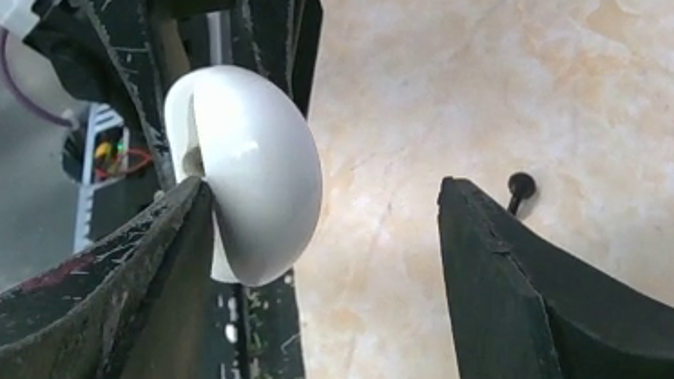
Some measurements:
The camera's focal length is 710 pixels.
How much does the wrist need to advance for the fingertips to be even with the white earbud, in cm? Reply in plain English. Estimated 0.8 centimetres.
How far to the left or right of where the gripper is pointing is the white earbud, in cm? Reply in plain English. 1.9 centimetres to the left, approximately.
